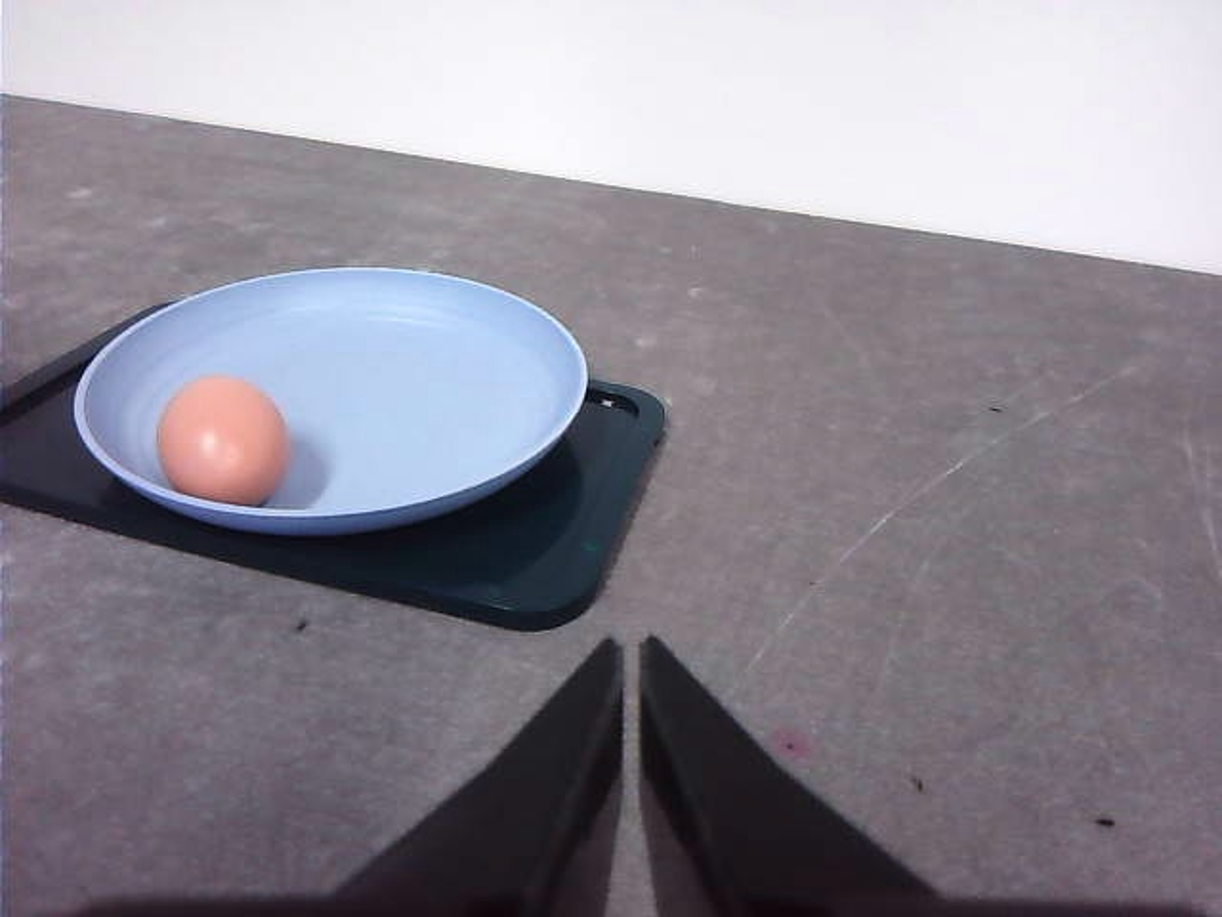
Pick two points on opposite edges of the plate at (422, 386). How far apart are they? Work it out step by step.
Actual span: about 18.8 cm
Edges: (75, 401), (581, 401)
Span in pixels = 581 - 75 = 506 px
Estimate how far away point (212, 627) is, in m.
0.276
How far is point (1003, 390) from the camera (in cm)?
46.3
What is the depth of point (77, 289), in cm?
46.4
